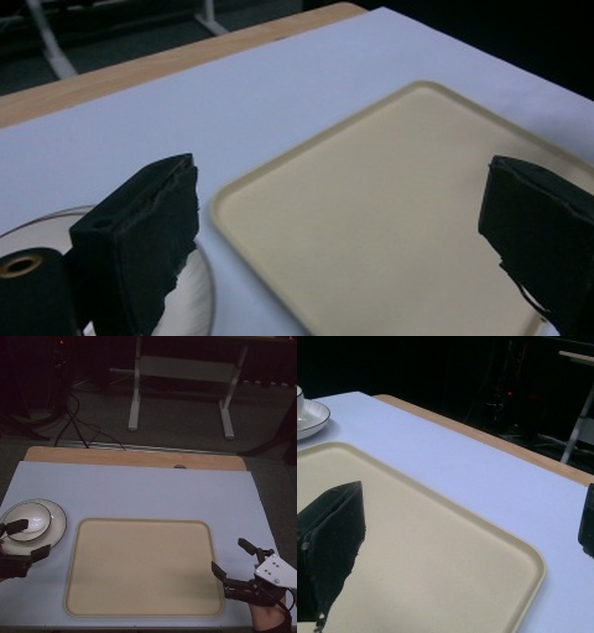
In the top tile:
Along the viewing direction, how far away is the surface at (358, 22)?
Answer:
64.9 cm.
Along the viewing direction, how far away is the plate at (198, 291)?
Answer:
25.3 cm.
Along the viewing direction, how far away is the tray at (402, 211)?
Answer:
34.1 cm.
